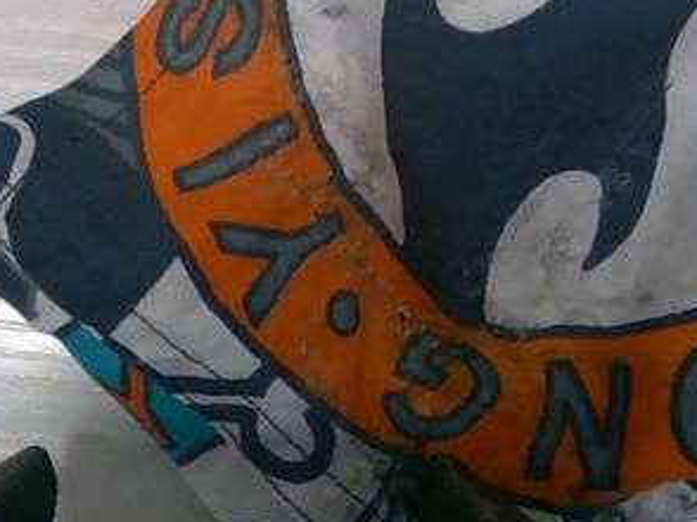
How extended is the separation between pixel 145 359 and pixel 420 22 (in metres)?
0.060

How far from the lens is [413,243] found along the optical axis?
0.129 metres

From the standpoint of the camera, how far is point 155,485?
154 mm

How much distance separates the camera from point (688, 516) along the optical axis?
0.132 meters

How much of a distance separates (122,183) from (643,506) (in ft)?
0.279

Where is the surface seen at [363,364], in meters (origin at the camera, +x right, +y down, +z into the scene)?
(0.002, 0.015, 0.134)

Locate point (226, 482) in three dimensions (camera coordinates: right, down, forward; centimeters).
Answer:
(-1.9, 3.4, 14.0)

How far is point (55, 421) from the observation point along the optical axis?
0.153 m

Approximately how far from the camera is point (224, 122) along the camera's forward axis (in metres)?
0.127

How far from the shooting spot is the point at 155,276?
132 millimetres

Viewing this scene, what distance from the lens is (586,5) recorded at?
4.69 inches

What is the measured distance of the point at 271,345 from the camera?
13.5 cm

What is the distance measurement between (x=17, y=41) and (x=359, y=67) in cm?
6.6

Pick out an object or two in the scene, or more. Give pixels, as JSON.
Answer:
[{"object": "shorts", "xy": [650, 143]}]
